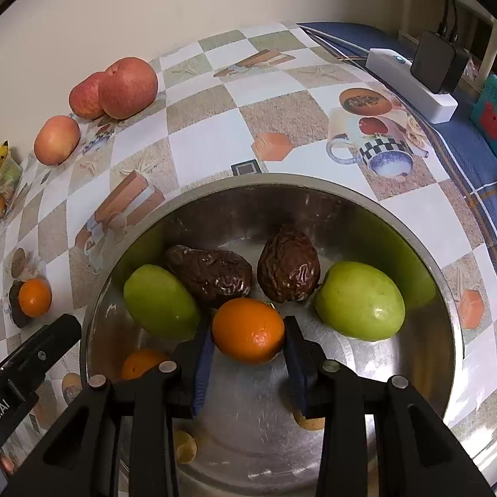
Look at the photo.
If I crop a thin strip at a time from the right side, which of the orange at (x=248, y=330) or the larger green fruit at (x=359, y=300) stays in the picture longer?
The orange.
Looking at a see-through print of this image from behind, is the larger green fruit at (x=359, y=300) to the right or left of the orange at (x=248, y=330)?
Left.
